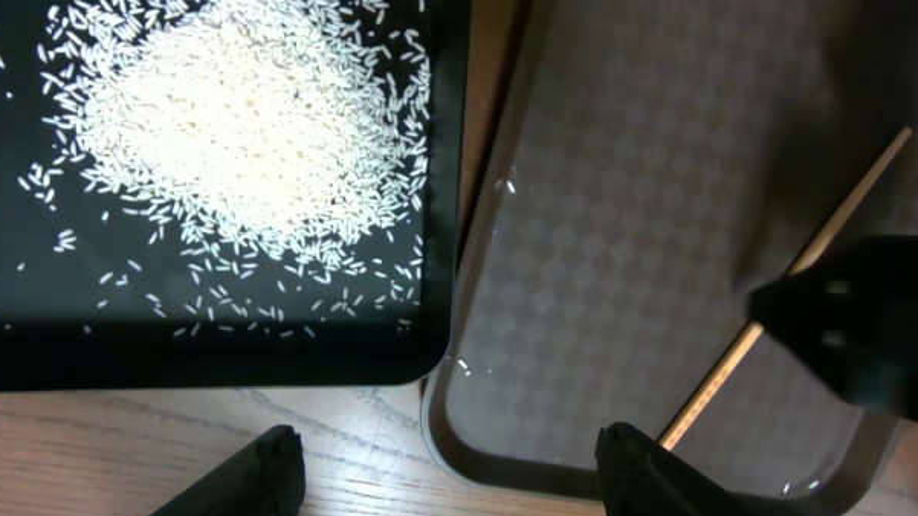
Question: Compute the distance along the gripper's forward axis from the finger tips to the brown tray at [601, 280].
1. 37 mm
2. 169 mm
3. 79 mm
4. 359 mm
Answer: 2.

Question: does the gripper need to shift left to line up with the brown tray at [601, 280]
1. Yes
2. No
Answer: 2.

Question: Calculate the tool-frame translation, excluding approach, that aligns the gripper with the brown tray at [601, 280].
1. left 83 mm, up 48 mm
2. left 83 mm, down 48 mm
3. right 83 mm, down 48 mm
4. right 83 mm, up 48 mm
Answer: 3.

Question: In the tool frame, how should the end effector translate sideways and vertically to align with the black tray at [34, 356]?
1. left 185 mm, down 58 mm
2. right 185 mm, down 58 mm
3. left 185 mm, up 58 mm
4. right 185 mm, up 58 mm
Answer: 1.

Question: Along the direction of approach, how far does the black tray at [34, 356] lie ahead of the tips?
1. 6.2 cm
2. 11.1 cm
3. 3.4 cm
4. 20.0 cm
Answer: 2.

